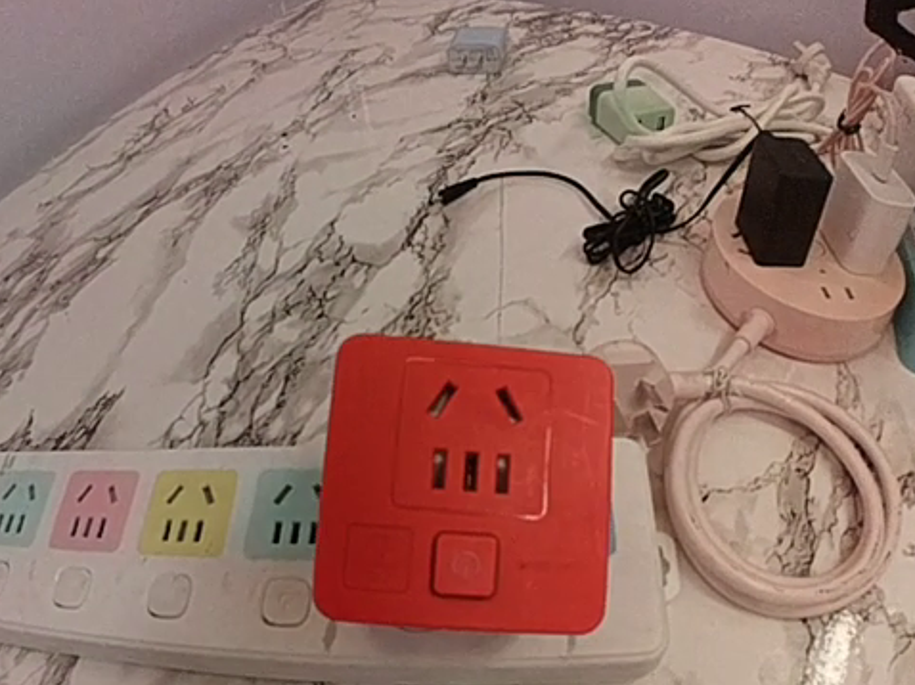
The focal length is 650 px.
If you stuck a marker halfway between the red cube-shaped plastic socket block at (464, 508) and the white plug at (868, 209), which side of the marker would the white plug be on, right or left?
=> right
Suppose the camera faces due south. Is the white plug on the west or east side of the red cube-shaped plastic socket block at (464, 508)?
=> west
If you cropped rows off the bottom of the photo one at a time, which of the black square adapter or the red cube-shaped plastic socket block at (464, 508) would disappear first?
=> the red cube-shaped plastic socket block
